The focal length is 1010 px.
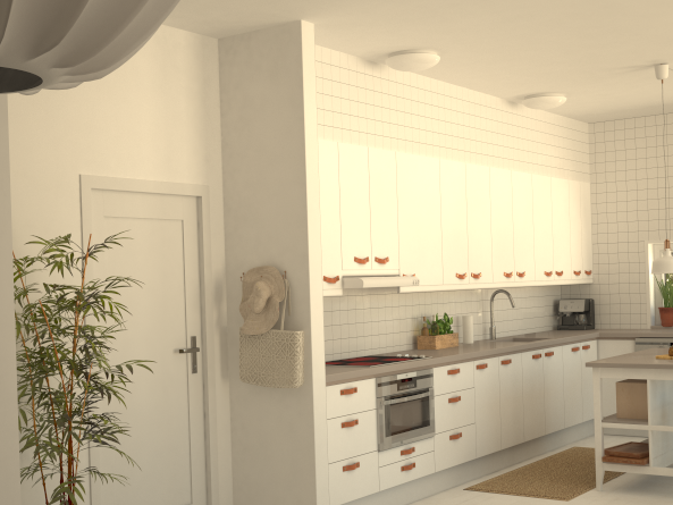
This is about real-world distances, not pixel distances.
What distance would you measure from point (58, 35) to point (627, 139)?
361 inches

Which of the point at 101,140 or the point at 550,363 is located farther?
the point at 550,363

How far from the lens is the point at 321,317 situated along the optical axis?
5.60m

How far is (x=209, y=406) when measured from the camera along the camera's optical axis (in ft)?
18.7

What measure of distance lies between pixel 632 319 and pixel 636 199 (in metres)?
1.12

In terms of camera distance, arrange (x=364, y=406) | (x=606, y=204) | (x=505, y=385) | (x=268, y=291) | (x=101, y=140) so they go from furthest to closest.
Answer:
(x=606, y=204) → (x=505, y=385) → (x=364, y=406) → (x=268, y=291) → (x=101, y=140)

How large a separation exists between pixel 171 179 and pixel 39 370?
147 cm

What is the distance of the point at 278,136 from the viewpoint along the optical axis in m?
5.65

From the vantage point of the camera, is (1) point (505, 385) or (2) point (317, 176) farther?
(1) point (505, 385)

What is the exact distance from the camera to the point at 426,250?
7144 millimetres

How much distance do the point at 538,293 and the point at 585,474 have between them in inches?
99.8

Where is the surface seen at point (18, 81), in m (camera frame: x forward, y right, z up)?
(1.17, -0.37, 0.20)

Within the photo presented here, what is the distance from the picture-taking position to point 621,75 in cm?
751

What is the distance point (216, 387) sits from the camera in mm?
5761

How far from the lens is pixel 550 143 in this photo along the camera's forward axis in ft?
29.7

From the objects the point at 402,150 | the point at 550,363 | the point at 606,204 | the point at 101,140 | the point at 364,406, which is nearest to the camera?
the point at 101,140

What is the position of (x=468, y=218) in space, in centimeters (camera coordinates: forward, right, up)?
(769, 99, 25)

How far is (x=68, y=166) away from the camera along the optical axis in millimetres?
4945

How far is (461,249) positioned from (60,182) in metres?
3.53

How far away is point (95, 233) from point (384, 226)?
87.5 inches

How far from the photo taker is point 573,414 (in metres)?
8.64

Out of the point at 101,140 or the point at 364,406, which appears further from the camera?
the point at 364,406

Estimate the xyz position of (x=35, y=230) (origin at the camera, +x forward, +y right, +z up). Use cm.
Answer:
(476, -144, 10)
